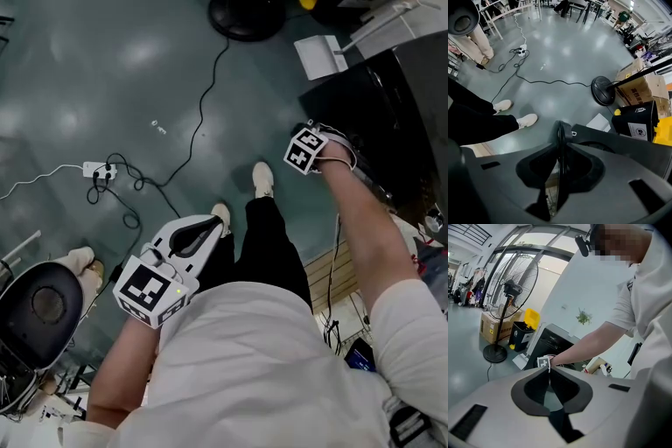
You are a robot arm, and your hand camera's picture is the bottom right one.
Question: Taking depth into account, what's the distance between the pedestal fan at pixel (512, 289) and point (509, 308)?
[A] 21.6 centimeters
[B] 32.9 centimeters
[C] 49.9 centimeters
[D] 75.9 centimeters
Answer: D

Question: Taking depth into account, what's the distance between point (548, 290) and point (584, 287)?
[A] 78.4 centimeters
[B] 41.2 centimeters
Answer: A

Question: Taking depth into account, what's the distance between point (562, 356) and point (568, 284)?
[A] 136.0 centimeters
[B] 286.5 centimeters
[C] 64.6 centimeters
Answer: A

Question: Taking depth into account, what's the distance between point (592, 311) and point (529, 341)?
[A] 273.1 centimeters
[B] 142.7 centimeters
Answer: B

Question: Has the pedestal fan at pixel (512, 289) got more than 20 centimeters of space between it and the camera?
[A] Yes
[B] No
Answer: A

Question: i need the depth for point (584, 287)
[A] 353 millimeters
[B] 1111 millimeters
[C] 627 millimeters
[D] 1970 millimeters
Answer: B

